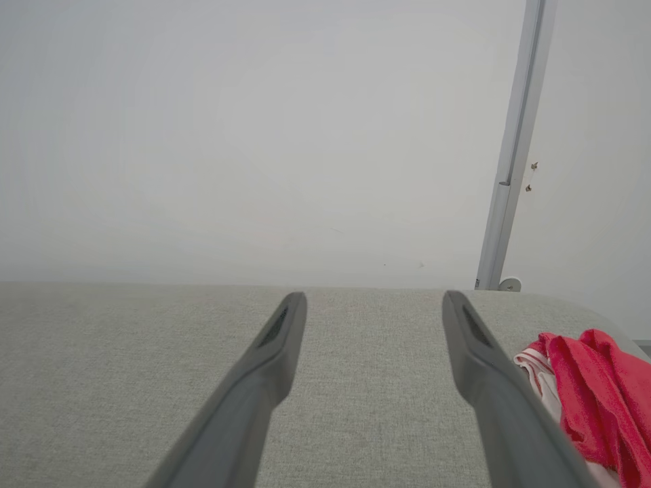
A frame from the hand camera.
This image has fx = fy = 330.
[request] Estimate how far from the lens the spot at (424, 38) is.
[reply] 43.7 cm
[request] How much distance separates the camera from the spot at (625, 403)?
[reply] 19.6 cm
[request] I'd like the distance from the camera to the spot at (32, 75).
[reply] 50.5 cm
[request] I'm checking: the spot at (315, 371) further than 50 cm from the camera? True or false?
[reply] false
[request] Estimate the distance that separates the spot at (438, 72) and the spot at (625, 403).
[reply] 43.7 cm
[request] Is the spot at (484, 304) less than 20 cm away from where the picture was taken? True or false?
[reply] false
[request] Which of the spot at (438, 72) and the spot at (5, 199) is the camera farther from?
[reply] the spot at (5, 199)
